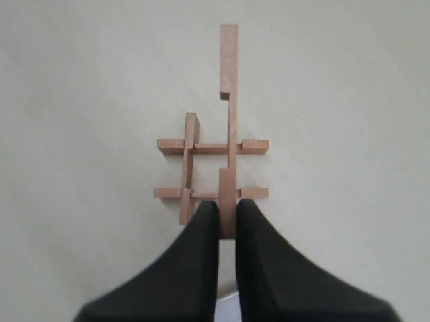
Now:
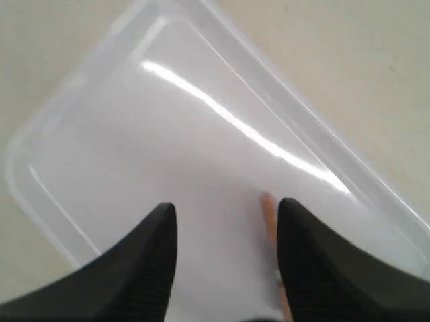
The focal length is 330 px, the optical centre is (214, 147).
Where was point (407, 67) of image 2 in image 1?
out of view
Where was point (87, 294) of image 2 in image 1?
on the gripper
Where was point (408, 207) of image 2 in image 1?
out of view
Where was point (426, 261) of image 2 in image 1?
out of view
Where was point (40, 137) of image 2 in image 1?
out of view
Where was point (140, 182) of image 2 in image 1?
out of view
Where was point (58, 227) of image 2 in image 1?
out of view
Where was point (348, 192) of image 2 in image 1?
out of view
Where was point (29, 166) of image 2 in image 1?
out of view
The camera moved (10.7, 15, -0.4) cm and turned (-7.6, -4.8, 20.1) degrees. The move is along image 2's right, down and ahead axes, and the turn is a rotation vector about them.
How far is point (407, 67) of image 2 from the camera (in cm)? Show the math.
In image 1: out of view, so can't triangulate
Depth by eye ≈ 21.3 cm
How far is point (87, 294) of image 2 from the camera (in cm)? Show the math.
In image 1: it moves with the camera, so can't triangulate
Depth by eye ≈ 6.1 cm
